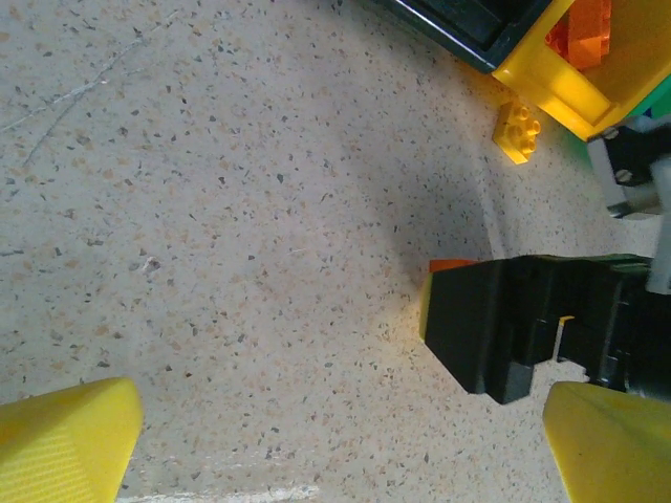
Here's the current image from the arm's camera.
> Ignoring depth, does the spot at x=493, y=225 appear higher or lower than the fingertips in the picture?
higher
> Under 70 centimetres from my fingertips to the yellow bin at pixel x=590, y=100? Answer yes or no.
yes
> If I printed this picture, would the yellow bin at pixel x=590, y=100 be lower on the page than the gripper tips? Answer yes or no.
no
